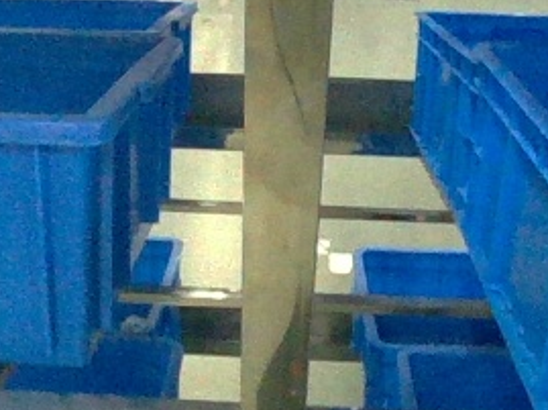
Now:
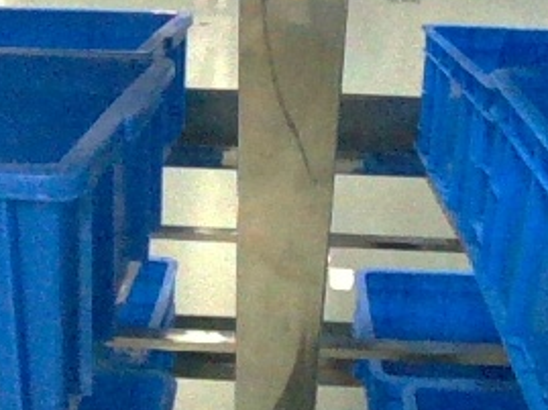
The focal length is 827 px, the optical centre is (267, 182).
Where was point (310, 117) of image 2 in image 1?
[306, 58]
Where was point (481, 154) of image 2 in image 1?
[467, 124]
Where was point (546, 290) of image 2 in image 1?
[522, 236]
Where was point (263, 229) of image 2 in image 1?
[266, 158]
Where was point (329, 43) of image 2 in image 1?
out of view
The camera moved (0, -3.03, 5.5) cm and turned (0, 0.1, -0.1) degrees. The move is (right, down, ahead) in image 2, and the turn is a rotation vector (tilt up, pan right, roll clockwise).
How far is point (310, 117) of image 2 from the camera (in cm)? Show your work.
Same point in image 1: (306, 58)
Lens distortion: small
Without the rotation = (306, 58) rotated by (0, -0.1, 0.1) degrees = (305, 58)
Disparity in y = 58 - 117 = -59 px
Pixels from centre = 58 - 182 = -124 px
Depth = (focal length × move down - pixels from centre × move ahead) / disparity = (827 × (-3.03) - (-124) × 5.5) / (-59) = (-2505.81 - (-682)) / (-59) = -1823.81 / (-59) = 30.9 cm
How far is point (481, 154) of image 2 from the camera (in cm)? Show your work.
Same point in image 1: (467, 124)
Lens distortion: small
Without the rotation = (467, 124) rotated by (0, -0.1, 0.1) degrees = (466, 124)
Disparity in y = 124 - 154 = -30 px
Pixels from centre = 124 - 182 = -58 px
Depth = (focal length × move down - pixels from centre × move ahead) / disparity = (827 × (-3.03) - (-58) × 5.5) / (-30) = (-2505.81 - (-319)) / (-30) = -2186.81 / (-30) = 72.9 cm
